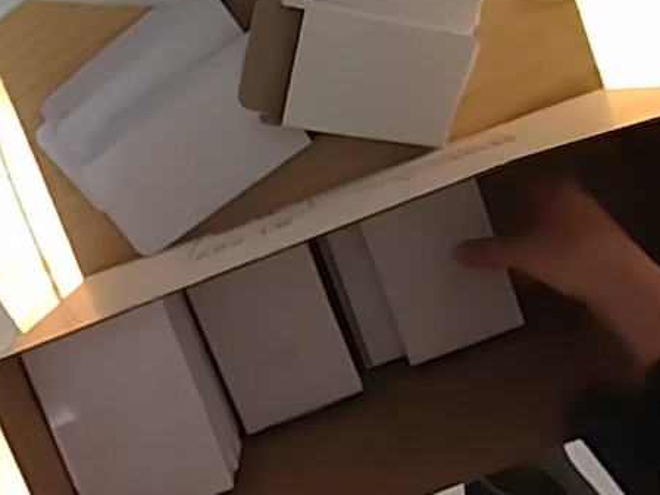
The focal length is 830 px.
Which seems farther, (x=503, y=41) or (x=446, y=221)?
(x=503, y=41)

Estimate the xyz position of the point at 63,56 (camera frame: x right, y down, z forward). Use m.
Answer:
(-0.209, -0.150, 0.632)

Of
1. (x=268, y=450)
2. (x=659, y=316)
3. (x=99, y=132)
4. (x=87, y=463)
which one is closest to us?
(x=659, y=316)

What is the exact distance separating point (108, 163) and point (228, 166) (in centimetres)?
9.2

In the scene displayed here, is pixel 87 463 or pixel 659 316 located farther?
pixel 87 463

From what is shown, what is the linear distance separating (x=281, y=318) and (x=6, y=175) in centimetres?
25.9

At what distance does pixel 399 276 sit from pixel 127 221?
21.3 centimetres

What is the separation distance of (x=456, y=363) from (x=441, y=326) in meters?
0.028

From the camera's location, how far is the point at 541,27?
663mm

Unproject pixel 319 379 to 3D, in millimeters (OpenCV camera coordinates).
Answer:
(-8, 91, 576)

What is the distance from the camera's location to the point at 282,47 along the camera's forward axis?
571 millimetres

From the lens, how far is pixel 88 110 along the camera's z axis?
1.991 feet

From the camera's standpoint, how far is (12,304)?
2.137 ft

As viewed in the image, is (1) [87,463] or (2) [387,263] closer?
(1) [87,463]

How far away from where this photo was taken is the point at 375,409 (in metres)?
0.552

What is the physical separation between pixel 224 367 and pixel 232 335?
0.023 metres

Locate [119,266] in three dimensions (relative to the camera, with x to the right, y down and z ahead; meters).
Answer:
(-0.163, 0.015, 0.633)

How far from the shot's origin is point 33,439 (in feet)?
1.477

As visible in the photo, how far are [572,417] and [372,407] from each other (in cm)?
15.6

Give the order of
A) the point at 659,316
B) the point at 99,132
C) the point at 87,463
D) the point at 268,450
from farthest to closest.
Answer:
the point at 99,132 > the point at 268,450 > the point at 87,463 > the point at 659,316

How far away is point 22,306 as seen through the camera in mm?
650

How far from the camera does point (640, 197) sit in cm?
70.7

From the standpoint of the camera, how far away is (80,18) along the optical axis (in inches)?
24.73
